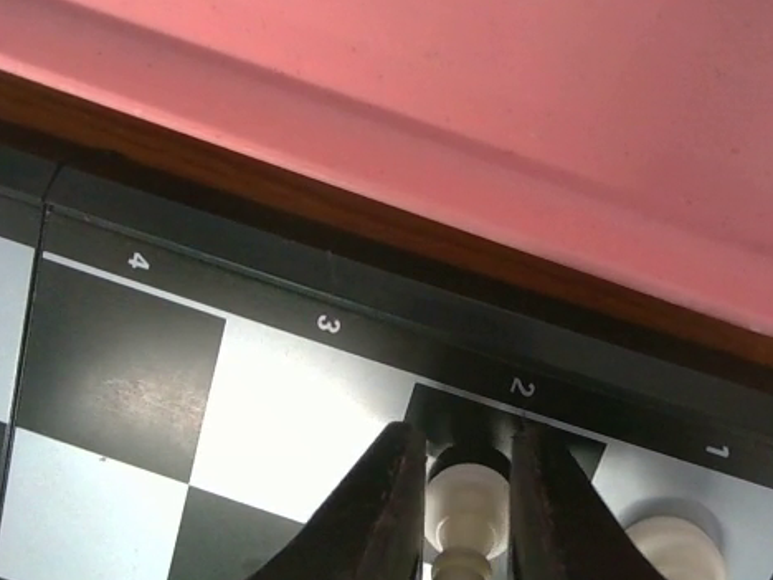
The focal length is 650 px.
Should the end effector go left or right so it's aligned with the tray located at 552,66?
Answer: Hmm, right.
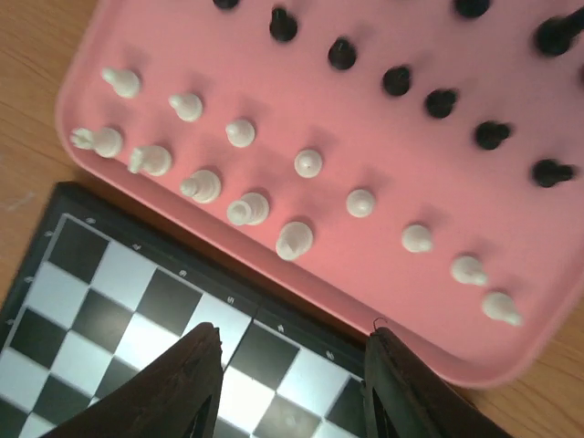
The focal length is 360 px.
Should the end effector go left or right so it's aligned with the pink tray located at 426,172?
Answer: Hmm, right.
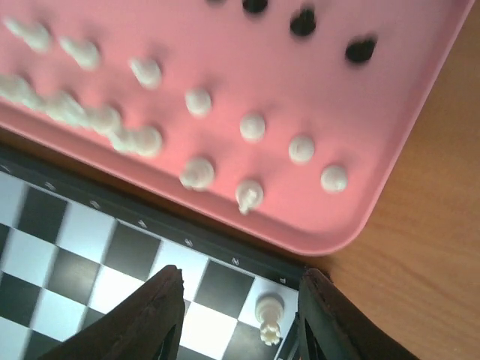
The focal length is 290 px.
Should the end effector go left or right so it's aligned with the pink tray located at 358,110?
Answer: Hmm, right.
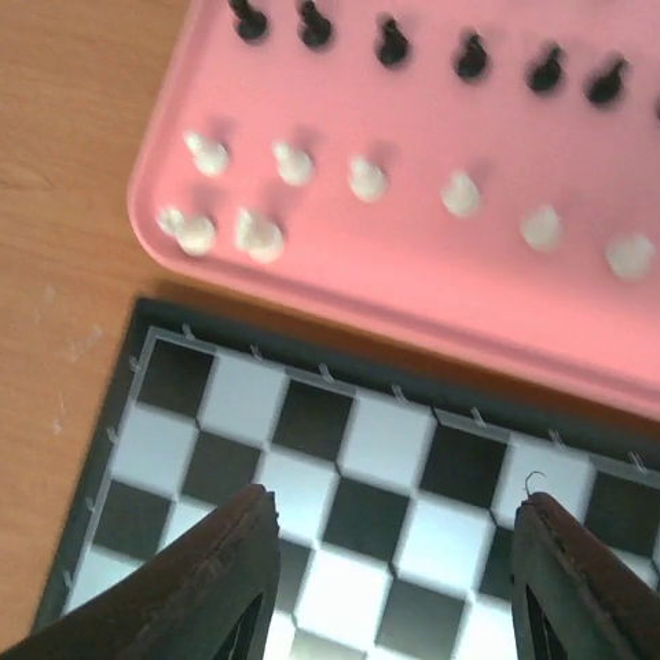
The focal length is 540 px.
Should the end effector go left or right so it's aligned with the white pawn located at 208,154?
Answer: Hmm, left.
